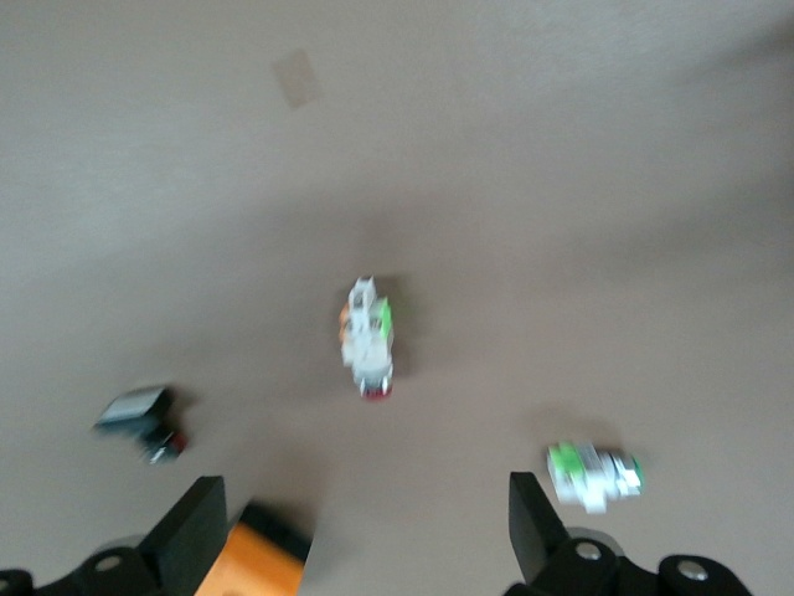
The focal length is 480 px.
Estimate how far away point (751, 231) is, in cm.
30.4
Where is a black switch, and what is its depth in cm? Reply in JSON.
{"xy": [139, 415], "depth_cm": 36.1}
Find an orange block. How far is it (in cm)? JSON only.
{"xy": [253, 559], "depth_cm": 38.2}
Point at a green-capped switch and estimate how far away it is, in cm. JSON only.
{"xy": [596, 474], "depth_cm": 34.2}
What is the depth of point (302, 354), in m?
0.367
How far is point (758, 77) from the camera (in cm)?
27.4
